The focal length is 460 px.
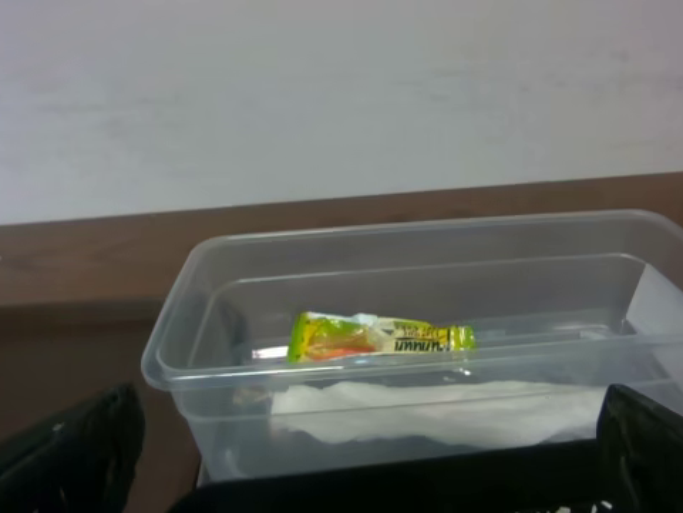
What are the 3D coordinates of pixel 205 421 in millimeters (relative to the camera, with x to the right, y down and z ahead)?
(-66, 80, 229)

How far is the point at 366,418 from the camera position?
0.848 feet

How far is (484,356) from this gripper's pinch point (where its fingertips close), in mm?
134

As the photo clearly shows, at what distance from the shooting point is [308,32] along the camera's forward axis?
0.515 meters

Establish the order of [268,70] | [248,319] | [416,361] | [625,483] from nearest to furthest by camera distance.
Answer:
1. [625,483]
2. [416,361]
3. [248,319]
4. [268,70]

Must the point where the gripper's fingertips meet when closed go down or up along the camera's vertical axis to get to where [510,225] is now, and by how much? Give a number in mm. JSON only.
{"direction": "up", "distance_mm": 55}

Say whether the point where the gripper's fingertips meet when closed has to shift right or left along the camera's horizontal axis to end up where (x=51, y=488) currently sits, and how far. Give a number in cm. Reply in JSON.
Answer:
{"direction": "left", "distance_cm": 4.9}

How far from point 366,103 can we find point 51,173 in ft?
1.302

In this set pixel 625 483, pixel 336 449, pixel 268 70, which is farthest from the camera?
pixel 268 70

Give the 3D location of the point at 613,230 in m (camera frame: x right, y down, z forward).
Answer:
(0.192, -0.019, 0.314)

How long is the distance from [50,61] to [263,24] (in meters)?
0.239

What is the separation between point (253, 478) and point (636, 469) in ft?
0.730

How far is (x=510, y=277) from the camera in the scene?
33.6cm

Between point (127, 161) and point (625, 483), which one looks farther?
point (127, 161)

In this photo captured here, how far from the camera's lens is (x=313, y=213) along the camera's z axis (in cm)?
58.0

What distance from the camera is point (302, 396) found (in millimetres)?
228

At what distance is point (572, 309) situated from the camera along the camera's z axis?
0.354m

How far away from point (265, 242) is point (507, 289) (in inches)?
7.16

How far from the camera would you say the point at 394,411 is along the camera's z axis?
0.259 metres

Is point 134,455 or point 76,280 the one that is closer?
point 134,455

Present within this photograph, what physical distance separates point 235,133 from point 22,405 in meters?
0.362

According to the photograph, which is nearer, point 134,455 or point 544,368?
point 134,455

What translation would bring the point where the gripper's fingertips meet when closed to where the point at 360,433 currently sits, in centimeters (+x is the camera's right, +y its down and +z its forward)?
(0.7, 6.6, 16.6)

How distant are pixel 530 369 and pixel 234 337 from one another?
201 millimetres

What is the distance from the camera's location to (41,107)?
0.544m

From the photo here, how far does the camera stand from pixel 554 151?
23.63 inches

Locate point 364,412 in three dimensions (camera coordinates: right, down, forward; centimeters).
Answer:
(1.3, 8.6, 25.5)
